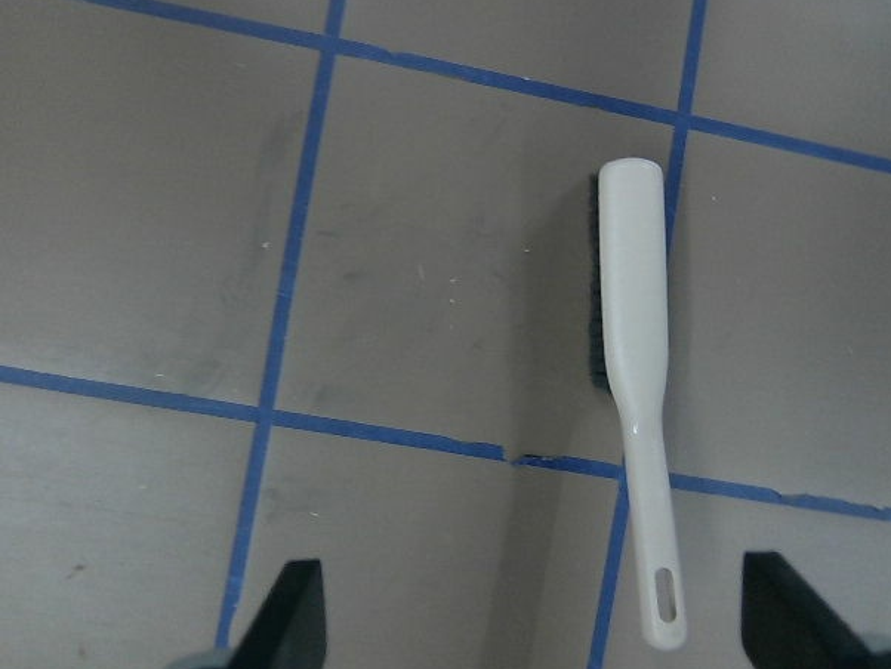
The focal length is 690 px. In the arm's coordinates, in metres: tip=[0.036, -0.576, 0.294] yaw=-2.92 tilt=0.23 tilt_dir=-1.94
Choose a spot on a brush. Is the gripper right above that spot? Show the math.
Brush: pixel (629, 281)
Where the gripper would land: (444, 453)
Gap right in the picture ≈ 0.109 m
Gap up in the picture ≈ 0.103 m
Picture right, in the arm's axes = (cos(yaw), sin(yaw)) = (cos(-2.92), sin(-2.92)) = (-0.976, -0.220)
Picture up, in the arm's axes = (-sin(yaw), cos(yaw)) = (0.220, -0.976)
Move = gap right × picture right + gap up × picture up = 0.109 × (-0.976, -0.220) + 0.103 × (0.220, -0.976) = (-0.084, -0.125) m
Target = tip + move = (0.036, -0.576) + (-0.084, -0.125) = (-0.048, -0.701) m
Length of the move = √((-0.084)² + (-0.125)²) = 0.151 m
Lined up (within 0.02 m)? 0.151 ≥ 0.02, so no
